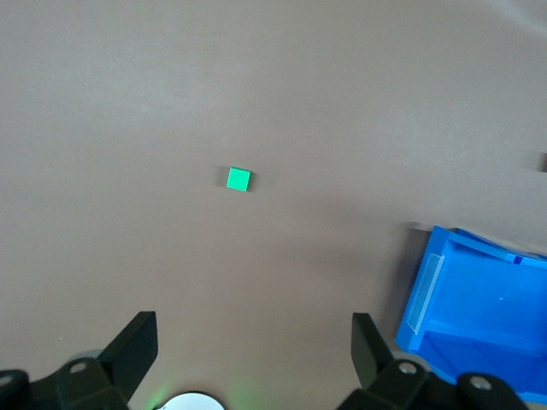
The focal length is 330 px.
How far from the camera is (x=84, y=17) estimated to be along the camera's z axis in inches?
21.26

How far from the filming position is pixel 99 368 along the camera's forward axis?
0.105 metres

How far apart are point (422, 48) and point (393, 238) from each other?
345mm

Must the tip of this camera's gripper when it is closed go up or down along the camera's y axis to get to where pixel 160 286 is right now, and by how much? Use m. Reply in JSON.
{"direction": "down", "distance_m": 0.088}

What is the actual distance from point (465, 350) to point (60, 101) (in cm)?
87.9

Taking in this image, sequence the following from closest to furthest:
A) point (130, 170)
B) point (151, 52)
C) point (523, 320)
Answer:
point (151, 52)
point (130, 170)
point (523, 320)

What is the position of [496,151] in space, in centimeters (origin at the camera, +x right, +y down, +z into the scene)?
(41.3, -10.7, 61.4)

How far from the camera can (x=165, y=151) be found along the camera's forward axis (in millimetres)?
590

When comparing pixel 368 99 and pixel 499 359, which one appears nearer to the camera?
pixel 368 99

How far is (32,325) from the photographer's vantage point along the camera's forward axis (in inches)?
25.12

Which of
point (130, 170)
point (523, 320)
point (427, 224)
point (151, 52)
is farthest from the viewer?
point (523, 320)

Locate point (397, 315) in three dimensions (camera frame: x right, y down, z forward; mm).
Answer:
(248, 218, 669)

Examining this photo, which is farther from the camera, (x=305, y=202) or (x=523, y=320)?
(x=523, y=320)

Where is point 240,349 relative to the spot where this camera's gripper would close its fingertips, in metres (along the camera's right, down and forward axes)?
(-0.060, 0.224, 0.503)

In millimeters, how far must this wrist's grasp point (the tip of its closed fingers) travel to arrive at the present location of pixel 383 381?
77

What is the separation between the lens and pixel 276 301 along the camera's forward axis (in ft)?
2.138

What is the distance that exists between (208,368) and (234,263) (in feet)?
0.764

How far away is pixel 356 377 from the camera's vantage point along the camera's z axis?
27.21 inches

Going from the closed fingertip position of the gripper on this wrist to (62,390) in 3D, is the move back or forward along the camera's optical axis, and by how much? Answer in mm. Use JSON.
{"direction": "back", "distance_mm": 70}

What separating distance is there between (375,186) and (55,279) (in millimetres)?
629

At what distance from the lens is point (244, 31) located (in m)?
0.555

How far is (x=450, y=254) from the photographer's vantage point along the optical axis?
1.879 feet

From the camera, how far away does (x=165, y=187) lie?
602mm

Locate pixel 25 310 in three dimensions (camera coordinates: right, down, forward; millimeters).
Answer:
(-482, 196, 631)

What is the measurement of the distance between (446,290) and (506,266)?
129mm

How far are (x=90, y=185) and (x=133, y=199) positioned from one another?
0.080 metres

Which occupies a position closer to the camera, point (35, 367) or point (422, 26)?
point (422, 26)
